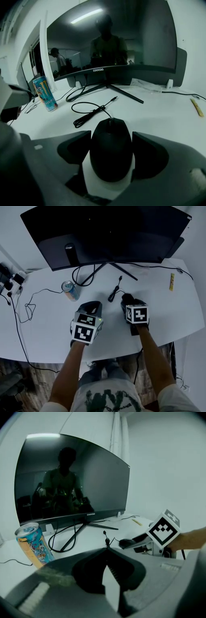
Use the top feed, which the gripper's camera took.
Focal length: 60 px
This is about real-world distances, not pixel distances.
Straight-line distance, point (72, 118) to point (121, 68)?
22.9 cm.

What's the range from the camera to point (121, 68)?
19.1 cm.

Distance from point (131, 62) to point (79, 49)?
20.6 cm.

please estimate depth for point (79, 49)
18.9 cm.

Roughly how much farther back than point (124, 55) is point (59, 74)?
12.7 cm.

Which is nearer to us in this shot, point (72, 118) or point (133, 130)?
Point (133, 130).

